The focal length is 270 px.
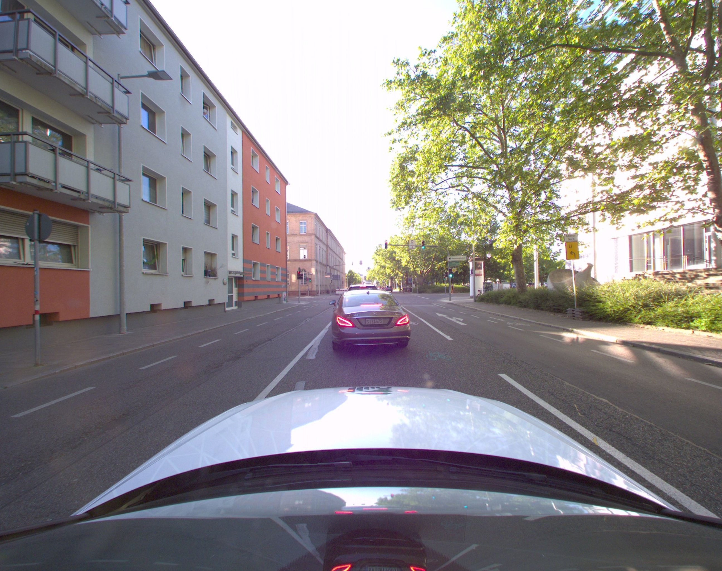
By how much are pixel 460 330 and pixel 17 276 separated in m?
12.1

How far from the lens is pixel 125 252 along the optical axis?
9390mm

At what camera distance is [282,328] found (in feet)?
34.2

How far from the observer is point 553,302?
12779mm

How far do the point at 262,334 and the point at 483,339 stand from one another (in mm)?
7084

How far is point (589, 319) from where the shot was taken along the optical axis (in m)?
10.5

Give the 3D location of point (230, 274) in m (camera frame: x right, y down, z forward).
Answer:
(-8.38, -0.58, 16.73)

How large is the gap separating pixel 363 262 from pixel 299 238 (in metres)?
11.6

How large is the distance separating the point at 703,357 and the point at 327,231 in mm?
55163

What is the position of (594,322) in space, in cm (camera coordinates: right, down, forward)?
(834, 141, 988)

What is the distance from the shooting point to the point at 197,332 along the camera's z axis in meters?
9.72

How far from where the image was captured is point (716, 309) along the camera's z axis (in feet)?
22.6

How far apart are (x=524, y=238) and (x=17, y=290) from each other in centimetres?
2273

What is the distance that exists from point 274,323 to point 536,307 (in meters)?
13.4

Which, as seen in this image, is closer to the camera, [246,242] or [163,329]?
[163,329]

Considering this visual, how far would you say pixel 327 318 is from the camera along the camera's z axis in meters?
13.1

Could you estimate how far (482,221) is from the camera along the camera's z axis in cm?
2174

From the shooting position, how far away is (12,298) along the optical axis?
21.1 ft

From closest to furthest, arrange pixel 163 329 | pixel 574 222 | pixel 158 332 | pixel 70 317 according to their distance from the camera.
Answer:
pixel 70 317, pixel 158 332, pixel 163 329, pixel 574 222

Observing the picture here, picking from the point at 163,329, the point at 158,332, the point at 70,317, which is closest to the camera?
the point at 70,317

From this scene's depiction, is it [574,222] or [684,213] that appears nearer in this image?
[684,213]

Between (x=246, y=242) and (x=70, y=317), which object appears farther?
(x=246, y=242)

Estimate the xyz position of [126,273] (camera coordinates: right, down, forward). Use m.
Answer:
(-8.33, -0.34, 9.38)
